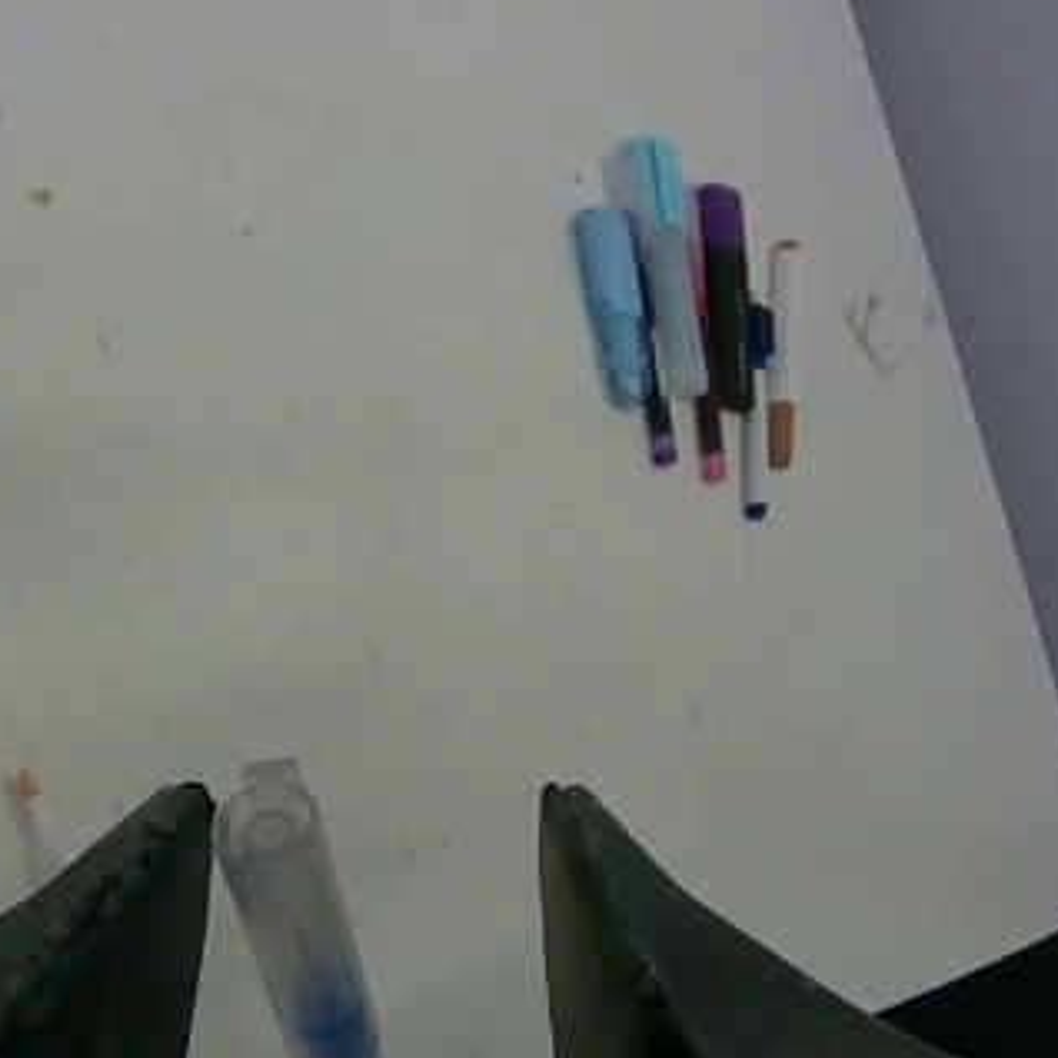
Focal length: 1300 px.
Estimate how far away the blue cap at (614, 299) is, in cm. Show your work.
Real span ≈ 8.3 cm
Opposite edges: (598, 207), (633, 403)
Span in the image = √((633 − 598)² + (403 − 207)²) = 199 px
Depth = focal length × real span ÷ span in the image = 1300 × 8.3 ÷ 199 = 54.2 cm
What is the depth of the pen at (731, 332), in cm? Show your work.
Real span ≈ 11.0 cm
Opposite edges: (717, 183), (740, 415)
Span in the image = √((740 − 717)² + (415 − 183)²) = 233 px
Depth = focal length × real span ÷ span in the image = 1300 × 11.0 ÷ 233 = 61.4 cm
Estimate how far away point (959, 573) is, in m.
0.677
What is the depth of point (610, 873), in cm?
11.3
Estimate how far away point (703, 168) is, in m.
0.611
